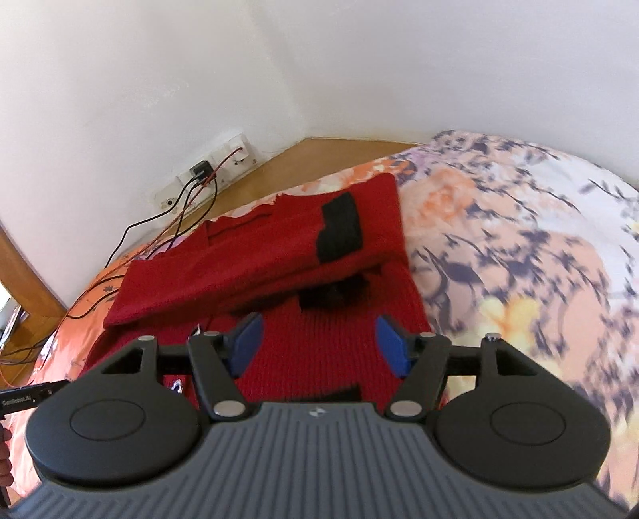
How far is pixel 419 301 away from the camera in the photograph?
0.695 feet

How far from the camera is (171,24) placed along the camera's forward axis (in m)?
0.472

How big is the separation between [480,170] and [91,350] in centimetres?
57.8

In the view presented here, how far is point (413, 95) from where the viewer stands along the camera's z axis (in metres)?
0.418

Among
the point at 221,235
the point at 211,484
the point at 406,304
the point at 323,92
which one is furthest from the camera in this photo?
the point at 323,92

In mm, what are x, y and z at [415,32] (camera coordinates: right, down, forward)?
(139, -309, 327)

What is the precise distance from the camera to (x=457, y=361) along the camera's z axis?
84mm

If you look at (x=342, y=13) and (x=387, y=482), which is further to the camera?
(x=342, y=13)

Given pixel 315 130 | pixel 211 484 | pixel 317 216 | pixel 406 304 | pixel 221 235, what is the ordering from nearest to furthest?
pixel 211 484
pixel 406 304
pixel 317 216
pixel 221 235
pixel 315 130

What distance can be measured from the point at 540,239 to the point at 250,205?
44.0 cm

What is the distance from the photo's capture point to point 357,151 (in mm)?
556

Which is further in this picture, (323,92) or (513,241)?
(323,92)

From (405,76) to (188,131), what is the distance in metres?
0.477

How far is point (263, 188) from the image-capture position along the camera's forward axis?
0.587 meters

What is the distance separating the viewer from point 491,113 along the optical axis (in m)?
0.327

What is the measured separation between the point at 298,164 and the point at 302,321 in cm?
43.7

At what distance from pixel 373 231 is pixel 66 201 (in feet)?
2.123

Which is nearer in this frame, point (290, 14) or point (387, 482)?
point (387, 482)

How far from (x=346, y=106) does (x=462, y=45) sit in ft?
1.011

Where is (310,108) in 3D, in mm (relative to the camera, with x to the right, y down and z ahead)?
(-18, -339, 661)

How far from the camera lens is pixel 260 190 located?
589 millimetres

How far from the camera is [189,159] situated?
62.4cm

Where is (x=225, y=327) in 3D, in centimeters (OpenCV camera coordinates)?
(-9.5, 7.8, 28.8)
